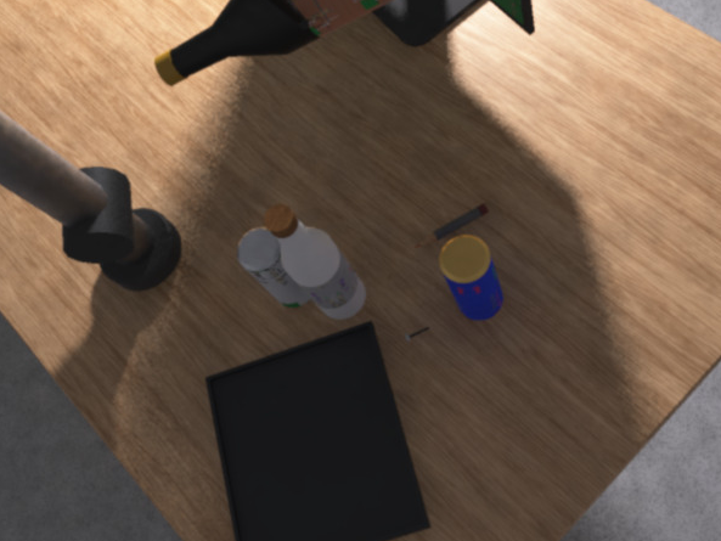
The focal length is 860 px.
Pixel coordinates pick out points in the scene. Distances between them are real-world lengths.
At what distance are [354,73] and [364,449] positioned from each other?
0.51 metres

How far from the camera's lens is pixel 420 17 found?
3.812ft

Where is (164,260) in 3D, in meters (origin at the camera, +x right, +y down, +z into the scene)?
(-0.249, -0.012, 1.098)

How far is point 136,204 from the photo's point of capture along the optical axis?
1.18 meters

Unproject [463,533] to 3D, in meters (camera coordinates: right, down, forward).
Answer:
(0.109, 0.278, 0.918)

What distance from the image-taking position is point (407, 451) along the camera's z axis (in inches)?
37.55

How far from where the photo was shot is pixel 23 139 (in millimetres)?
873

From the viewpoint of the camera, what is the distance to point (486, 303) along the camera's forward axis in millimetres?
947

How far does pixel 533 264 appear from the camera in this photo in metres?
1.01

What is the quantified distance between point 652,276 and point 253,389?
47.8 centimetres

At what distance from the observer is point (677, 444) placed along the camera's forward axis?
1774 mm

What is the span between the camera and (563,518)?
0.90m

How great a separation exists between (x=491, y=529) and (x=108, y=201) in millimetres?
566

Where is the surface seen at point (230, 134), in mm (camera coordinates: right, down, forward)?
(-178, -187, 1184)

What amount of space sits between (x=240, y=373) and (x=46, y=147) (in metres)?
0.34

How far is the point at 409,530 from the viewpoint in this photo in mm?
923

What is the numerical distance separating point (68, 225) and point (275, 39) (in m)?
0.39

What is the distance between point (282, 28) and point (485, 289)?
1.147 feet
